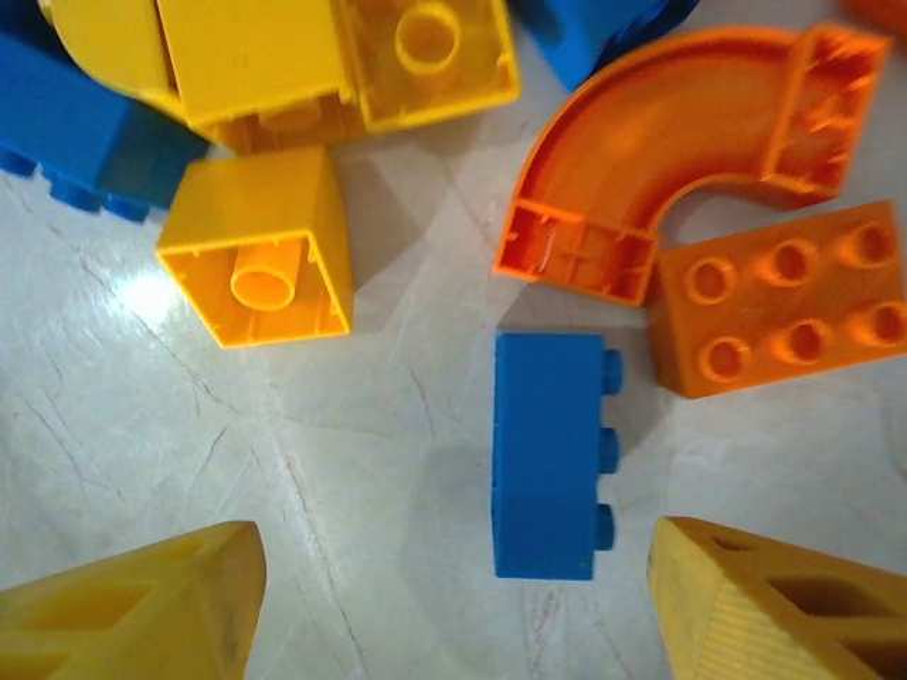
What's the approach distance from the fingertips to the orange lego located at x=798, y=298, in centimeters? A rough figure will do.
Looking down the gripper's axis, the fingertips are behind the orange lego located at x=798, y=298 by 4 centimeters.

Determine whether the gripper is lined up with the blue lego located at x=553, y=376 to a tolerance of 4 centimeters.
Yes

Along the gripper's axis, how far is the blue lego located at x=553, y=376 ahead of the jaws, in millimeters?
The axial distance from the jaws to the blue lego located at x=553, y=376 is 23 millimeters.

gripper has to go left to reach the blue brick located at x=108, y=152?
Yes

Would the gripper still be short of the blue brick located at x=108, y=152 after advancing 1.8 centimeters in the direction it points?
Yes

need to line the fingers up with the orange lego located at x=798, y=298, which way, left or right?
To grasp the orange lego located at x=798, y=298, the jaws have to slide right.

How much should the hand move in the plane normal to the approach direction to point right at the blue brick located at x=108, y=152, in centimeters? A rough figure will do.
Aligning the claw with the blue brick located at x=108, y=152 in the gripper's frame takes 7 centimeters to the left and 6 centimeters up.

